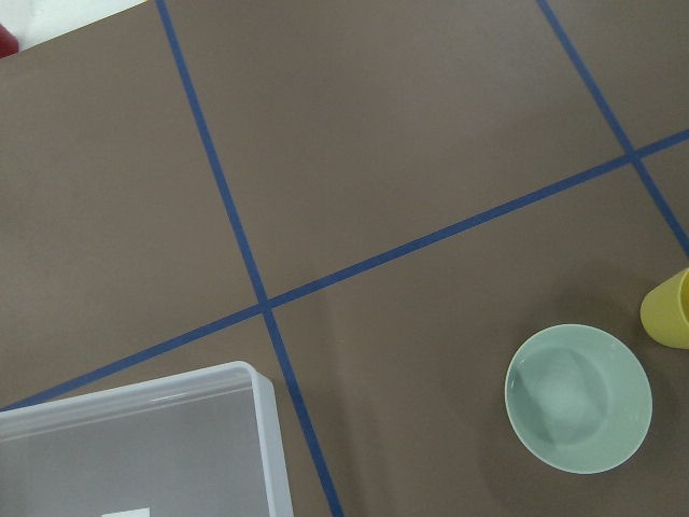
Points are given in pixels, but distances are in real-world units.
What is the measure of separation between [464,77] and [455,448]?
1.237 feet

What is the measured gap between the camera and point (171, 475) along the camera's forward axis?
1.512 ft

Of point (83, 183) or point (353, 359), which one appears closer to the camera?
point (353, 359)

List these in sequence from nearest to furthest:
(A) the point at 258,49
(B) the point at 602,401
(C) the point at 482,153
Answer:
(B) the point at 602,401 → (C) the point at 482,153 → (A) the point at 258,49

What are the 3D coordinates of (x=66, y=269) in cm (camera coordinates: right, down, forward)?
(-28.9, 0.9, 51.9)

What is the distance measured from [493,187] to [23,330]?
0.497 m

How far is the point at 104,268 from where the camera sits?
0.516 metres

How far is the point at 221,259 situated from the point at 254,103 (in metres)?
0.177

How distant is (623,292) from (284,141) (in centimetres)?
36.8

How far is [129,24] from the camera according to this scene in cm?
58.6

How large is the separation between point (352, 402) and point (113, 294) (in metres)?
0.264

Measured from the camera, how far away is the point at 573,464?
0.420m

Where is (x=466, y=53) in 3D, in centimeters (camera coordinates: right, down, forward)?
(13.2, -22.6, 54.3)

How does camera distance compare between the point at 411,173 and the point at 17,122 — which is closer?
the point at 411,173

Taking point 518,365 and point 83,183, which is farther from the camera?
point 83,183

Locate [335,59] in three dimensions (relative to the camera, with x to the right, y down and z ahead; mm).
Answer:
(-11, -223, 554)

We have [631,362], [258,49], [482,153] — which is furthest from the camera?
[258,49]

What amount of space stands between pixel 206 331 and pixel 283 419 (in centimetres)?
11.5

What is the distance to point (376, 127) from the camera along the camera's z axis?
53.0cm

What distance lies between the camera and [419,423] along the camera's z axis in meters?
0.456

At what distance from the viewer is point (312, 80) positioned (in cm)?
55.0

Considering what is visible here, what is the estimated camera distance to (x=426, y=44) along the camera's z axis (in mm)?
549

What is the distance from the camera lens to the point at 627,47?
1.740 feet
